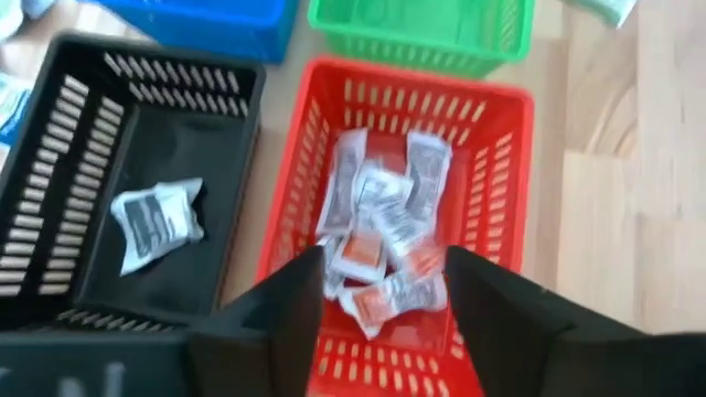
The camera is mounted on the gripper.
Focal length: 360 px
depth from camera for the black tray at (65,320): 0.185 meters
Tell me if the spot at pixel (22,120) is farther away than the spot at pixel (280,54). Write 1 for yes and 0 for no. 0
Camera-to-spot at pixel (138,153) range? 0.222 meters
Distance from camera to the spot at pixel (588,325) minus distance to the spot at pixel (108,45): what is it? -0.122 meters
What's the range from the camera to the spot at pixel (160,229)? 0.208 meters
